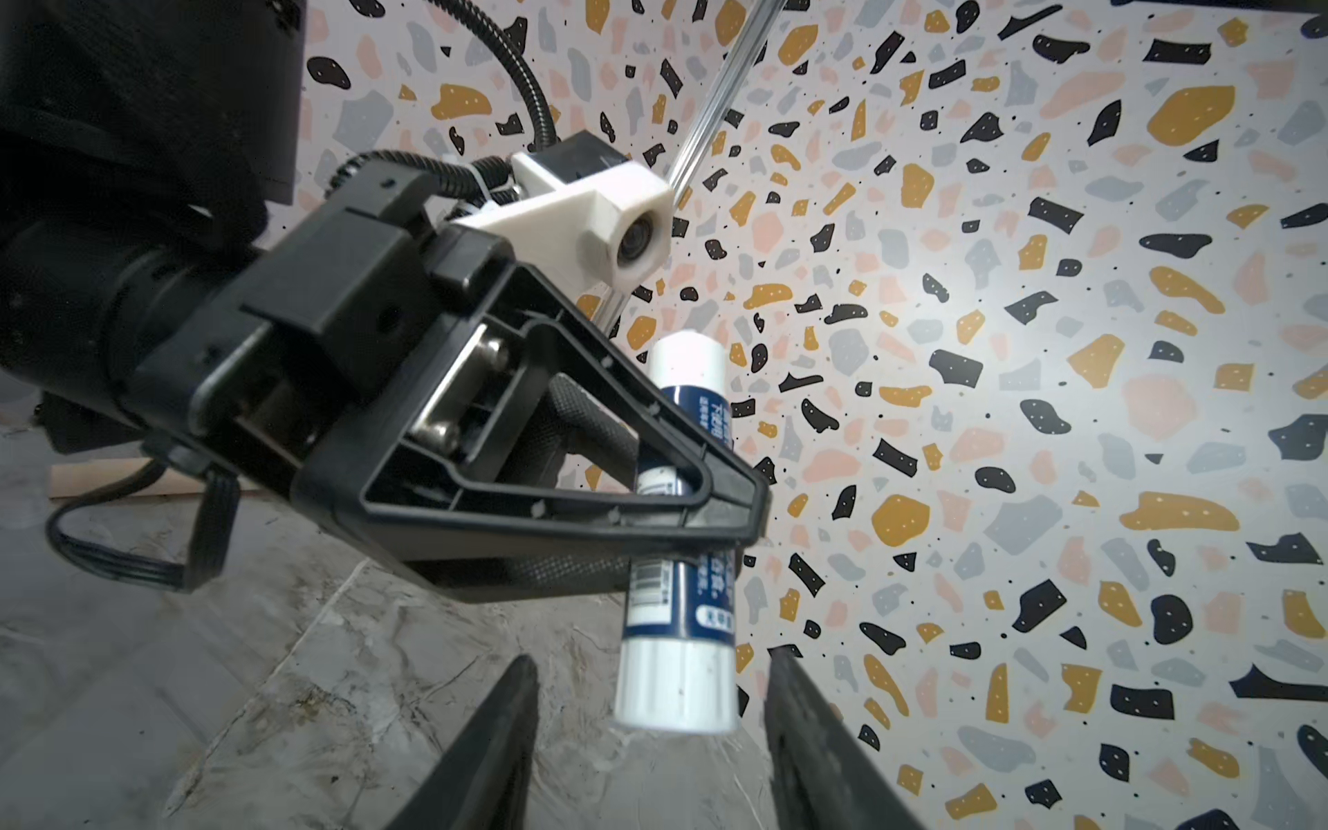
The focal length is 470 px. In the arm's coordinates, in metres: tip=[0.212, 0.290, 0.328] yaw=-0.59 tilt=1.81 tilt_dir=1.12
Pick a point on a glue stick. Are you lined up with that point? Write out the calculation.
Glue stick: pixel (679, 575)
Going straight down, the gripper lands at: (648, 676)
Gap right in the picture: about -0.003 m
Gap up in the picture: about 0.008 m
Picture right, in the arm's axes = (cos(yaw), sin(yaw)) = (cos(-0.59), sin(-0.59)) = (0.831, -0.556)
Picture up, in the arm's axes = (-sin(yaw), cos(yaw)) = (0.556, 0.831)
Move = gap right * picture right + gap up * picture up = -0.003 * (0.831, -0.556) + 0.008 * (0.556, 0.831) = (0.002, 0.008) m
New position = tip + move = (0.212, 0.290) + (0.002, 0.008) = (0.214, 0.298) m
Length of the move = sqrt(0.002^2 + 0.008^2) = 0.008 m
Lined up (within 0.02 m)? 0.008 < 0.02, so yes
